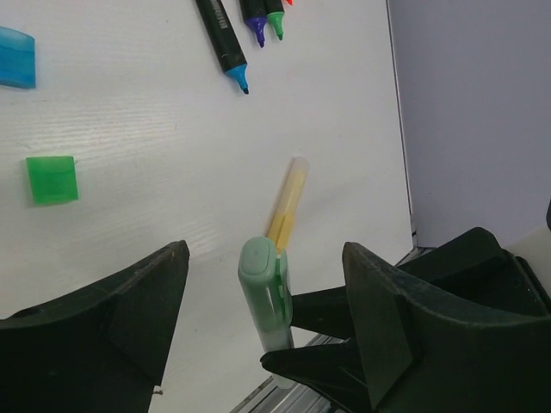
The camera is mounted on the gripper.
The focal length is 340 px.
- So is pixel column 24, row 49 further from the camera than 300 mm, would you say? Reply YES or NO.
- NO
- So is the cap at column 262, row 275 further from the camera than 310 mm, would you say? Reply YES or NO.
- NO
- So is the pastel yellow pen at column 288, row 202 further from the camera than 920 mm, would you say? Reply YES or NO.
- NO
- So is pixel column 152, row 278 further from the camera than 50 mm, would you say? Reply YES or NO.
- YES
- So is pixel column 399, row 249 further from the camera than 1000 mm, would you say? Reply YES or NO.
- NO
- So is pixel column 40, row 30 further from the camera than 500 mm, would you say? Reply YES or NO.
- NO
